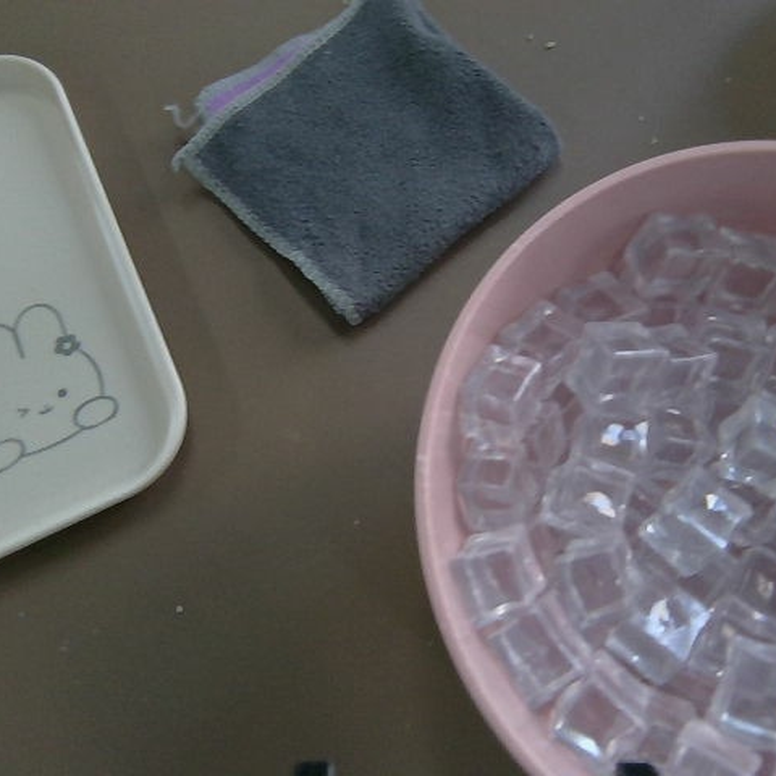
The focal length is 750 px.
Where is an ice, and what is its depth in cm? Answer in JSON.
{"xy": [497, 573], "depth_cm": 21.9}
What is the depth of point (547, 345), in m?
0.251
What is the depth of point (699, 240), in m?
0.251
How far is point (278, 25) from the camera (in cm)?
35.9
